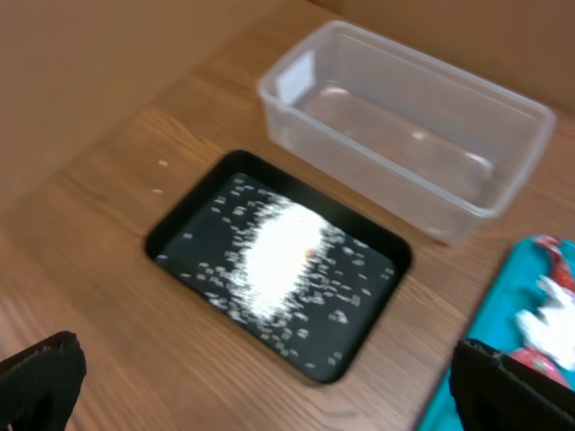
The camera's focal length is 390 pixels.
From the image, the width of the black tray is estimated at 19 cm.
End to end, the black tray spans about 27 cm.
